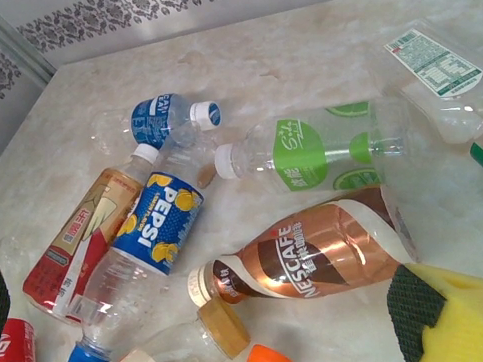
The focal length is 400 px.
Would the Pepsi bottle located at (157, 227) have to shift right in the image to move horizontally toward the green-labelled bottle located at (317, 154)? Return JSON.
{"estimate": "yes"}

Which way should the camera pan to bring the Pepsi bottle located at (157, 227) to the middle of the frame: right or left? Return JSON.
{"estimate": "left"}

